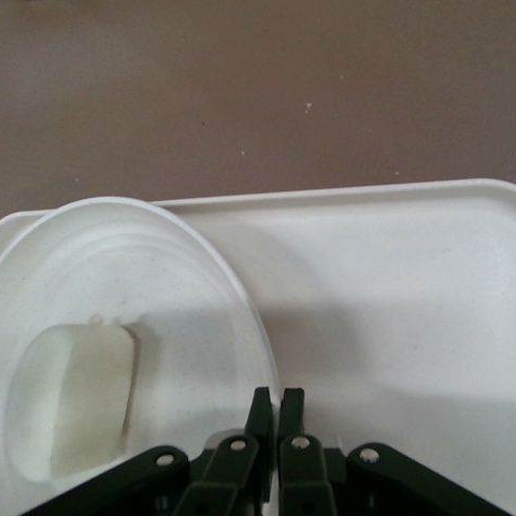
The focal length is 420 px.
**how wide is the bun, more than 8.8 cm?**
No

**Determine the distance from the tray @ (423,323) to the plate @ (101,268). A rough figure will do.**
Roughly 15 cm

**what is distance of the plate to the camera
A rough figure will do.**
Roughly 19 cm

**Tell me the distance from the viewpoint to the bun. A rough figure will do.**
Roughly 17 cm

